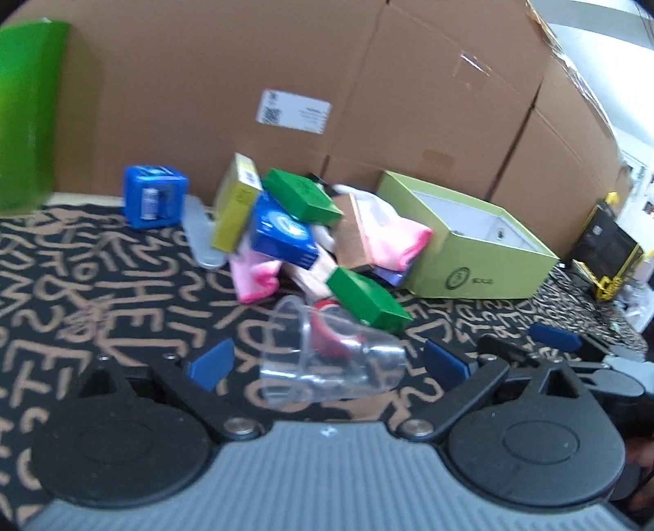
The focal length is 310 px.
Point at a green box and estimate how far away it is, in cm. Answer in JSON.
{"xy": [298, 194], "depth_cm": 26.7}
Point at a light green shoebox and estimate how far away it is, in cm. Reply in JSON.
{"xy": [480, 253], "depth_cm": 31.5}
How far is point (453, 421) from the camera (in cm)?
6.2
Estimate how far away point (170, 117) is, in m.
0.276
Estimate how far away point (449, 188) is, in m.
0.472
